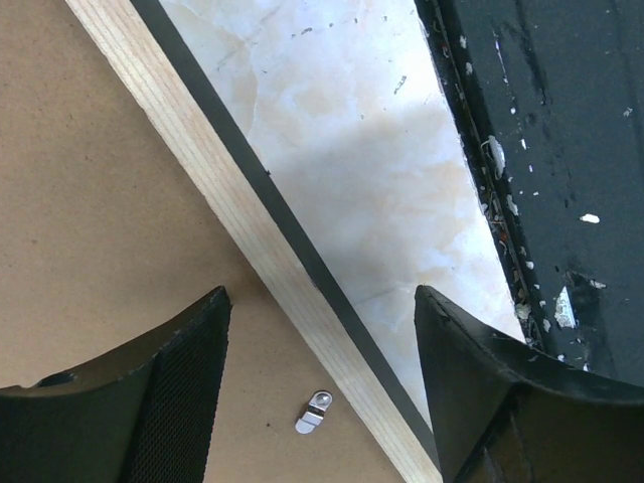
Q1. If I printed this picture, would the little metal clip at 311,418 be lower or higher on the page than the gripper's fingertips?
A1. lower

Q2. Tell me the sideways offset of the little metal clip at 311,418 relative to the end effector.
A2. left 0.2 inches

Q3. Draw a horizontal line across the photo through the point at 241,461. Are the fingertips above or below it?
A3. above

